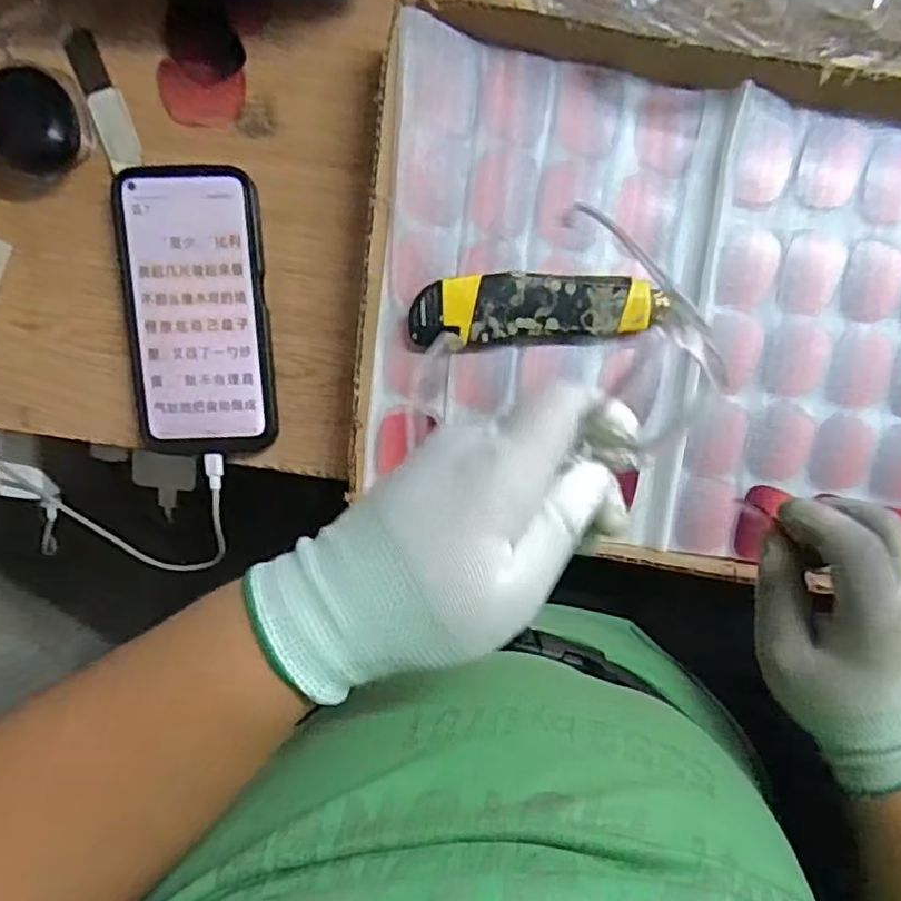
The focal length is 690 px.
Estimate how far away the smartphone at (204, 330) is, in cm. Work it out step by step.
Edge pixels: (177, 166), (204, 455)
Actual size across the view ≈ 17.5 cm
Apparent size = sqrt((204 - 177)^2 + (455 - 166)^2) = 290 px
Distance from the camera = focal length * actual size / apparent size = 690 * 17.5 / 290 = 41.6 cm
